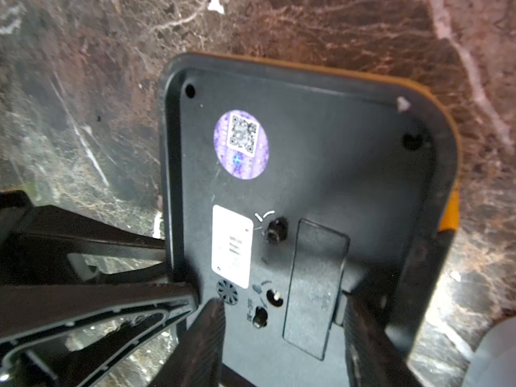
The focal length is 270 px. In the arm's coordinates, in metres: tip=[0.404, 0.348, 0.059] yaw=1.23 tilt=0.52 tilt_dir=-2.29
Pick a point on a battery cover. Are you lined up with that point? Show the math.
Battery cover: at (312, 284)
Spot straight below the gripper: (294, 293)
Offset right in the image ≈ 0.007 m
Offset up in the image ≈ 0.006 m
Image right, in the arm's axes = (cos(yaw), sin(yaw)) = (cos(1.23), sin(1.23)) = (0.334, 0.942)
Image up, in the arm's axes = (-sin(yaw), cos(yaw)) = (-0.942, 0.334)
Move = offset right * image right + offset up * image up = 0.007 * (0.334, 0.942) + 0.006 * (-0.942, 0.334) = (-0.003, 0.009) m
Goal = tip + move = (0.404, 0.348) + (-0.003, 0.009) = (0.401, 0.357) m
Length of the move = sqrt((-0.003)^2 + 0.009^2) = 0.009 m
Lined up (within 0.02 m)? 0.009 < 0.02, so yes
